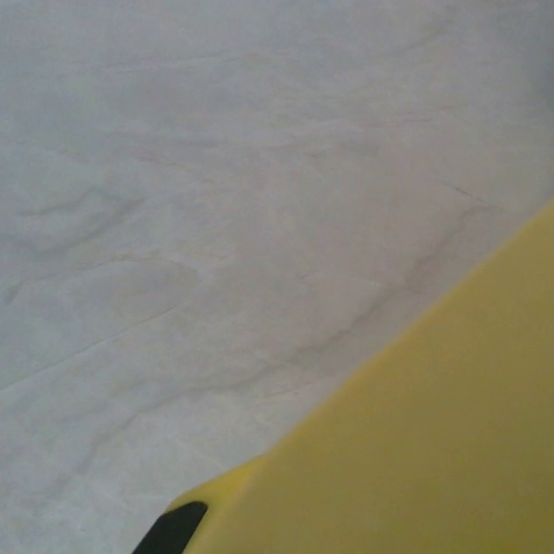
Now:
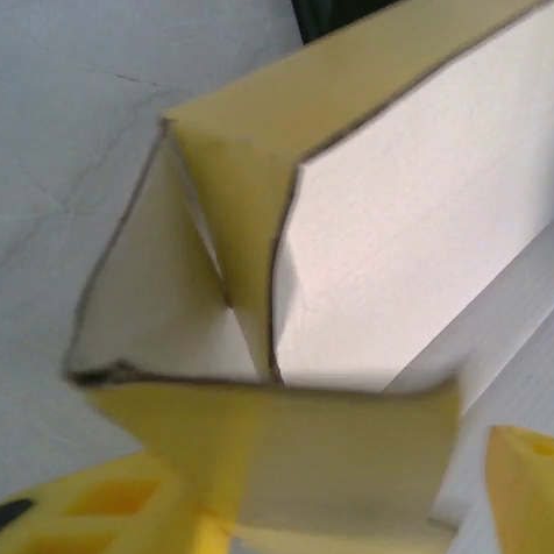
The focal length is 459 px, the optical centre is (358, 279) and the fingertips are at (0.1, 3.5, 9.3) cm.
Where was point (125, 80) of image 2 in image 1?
[459, 193]
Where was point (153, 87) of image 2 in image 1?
[477, 202]
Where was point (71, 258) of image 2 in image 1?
[406, 323]
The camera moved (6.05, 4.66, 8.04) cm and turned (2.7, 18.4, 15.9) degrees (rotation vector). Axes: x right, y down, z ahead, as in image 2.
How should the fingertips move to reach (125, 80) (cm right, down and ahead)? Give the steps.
Same point in image 1: (459, 193)
Lens distortion: small
Without the rotation = (459, 193) rotated by (-2.7, -18.4, -15.9) degrees = (288, 212)
Disparity in x = 288 − 125 = 163 px
Pixels from centre = 288 − 358 = -70 px
Depth = (focal length × move right − pixels from centre × move ahead) / disparity = (459 × 6.05 − (-70) × 8.04) / 163 = (2776.95 − (-562.8)) / 163 = 3339.75 / 163 = 20.5 cm
Right of the camera ≈ -10.6 cm
Down from the camera ≈ -9.0 cm
From the fingertips = (right, down, depth) − fingertips = (-10.6, -9.0, 20.5) − (0.1, 3.5, 9.3) = (-10.7, -12.5, 11.2) cm
Between the fingers? no
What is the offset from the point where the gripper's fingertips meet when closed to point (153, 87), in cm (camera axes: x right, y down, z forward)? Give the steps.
Same point in image 1: (477, 202)
Lens distortion: small
Without the rotation = (477, 202) rotated by (-2.7, -18.4, -15.9) degrees = (307, 217)
Disparity in x = 307 − 153 = 154 px
Pixels from centre = 307 − 358 = -51 px
Depth = (focal length × move right − pixels from centre × move ahead) / disparity = (459 × 6.05 − (-51) × 8.04) / 154 = (2776.95 − (-410.04)) / 154 = 3186.99 / 154 = 20.7 cm
Right of the camera ≈ -9.4 cm
Down from the camera ≈ -8.8 cm
From the fingertips = (right, down, depth) − fingertips = (-9.4, -8.8, 20.7) − (0.1, 3.5, 9.3) = (-9.5, -12.3, 11.4) cm
Between the fingers? no
